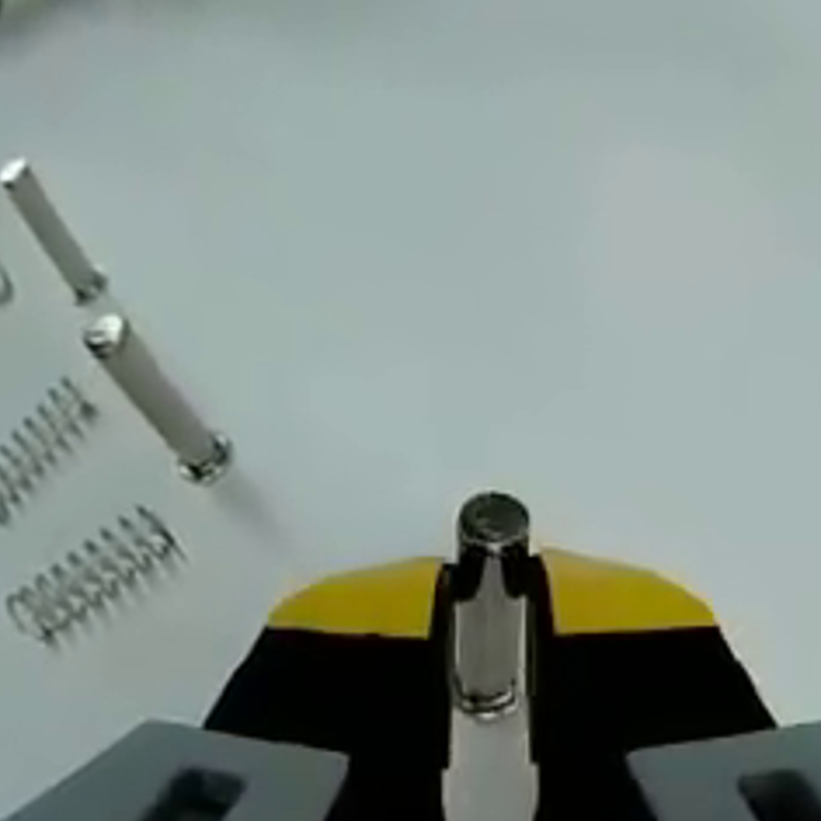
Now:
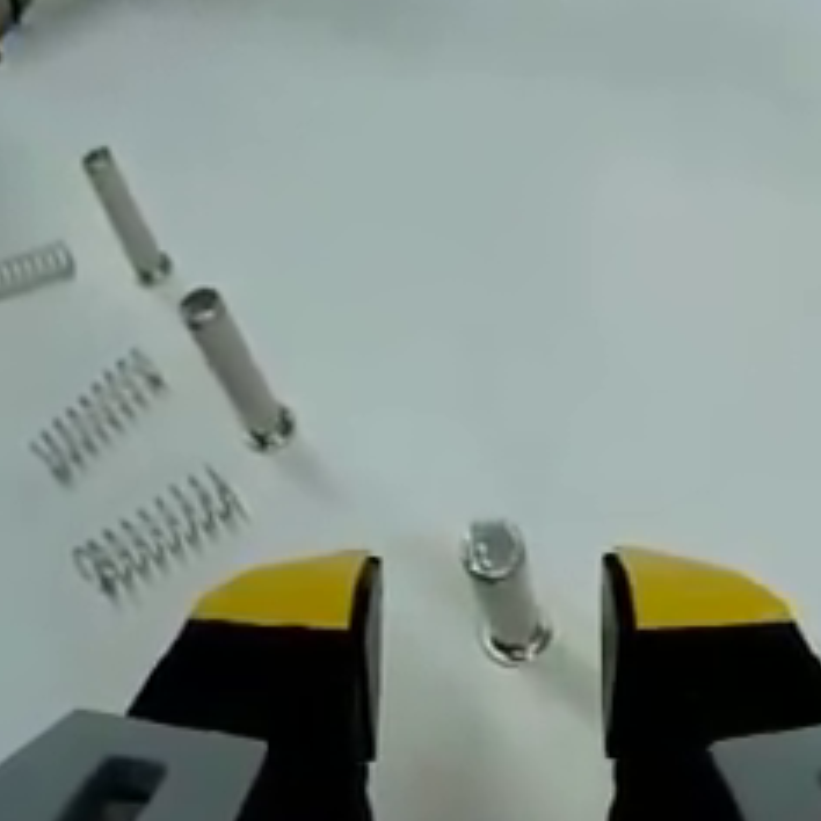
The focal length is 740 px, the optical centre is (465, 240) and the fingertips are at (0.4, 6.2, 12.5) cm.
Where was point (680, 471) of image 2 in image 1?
[652, 474]
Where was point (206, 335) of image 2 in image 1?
[116, 366]
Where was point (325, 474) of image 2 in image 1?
[265, 504]
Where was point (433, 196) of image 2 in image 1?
[380, 188]
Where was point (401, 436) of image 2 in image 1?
[345, 457]
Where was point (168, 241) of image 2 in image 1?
[105, 256]
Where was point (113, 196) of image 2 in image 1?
[38, 215]
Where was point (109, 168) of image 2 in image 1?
[31, 186]
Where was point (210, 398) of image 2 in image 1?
[140, 429]
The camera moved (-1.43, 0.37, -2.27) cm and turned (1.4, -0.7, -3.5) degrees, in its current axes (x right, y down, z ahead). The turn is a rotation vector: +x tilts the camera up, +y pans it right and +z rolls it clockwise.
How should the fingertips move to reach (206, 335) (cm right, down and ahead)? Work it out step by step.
Same point in image 1: (116, 366)
Lens distortion: too large to triangulate
Depth by eye ≈ 17.7 cm
Right of the camera ≈ -6.5 cm
Down from the camera ≈ 2.4 cm
From the fingertips = (right, down, depth) - fingertips = (-6.5, 2.4, 17.7) - (0.4, 6.2, 12.5) = (-6.9, -3.8, 5.2) cm
Between the fingers? no
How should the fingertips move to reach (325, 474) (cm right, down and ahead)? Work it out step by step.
Same point in image 1: (265, 504)
Lens distortion: too large to triangulate
Depth by eye ≈ 20.3 cm
Right of the camera ≈ -4.0 cm
Down from the camera ≈ 6.8 cm
From the fingertips = (right, down, depth) - fingertips = (-4.0, 6.8, 20.3) - (0.4, 6.2, 12.5) = (-4.4, 0.6, 7.8) cm
Between the fingers? no
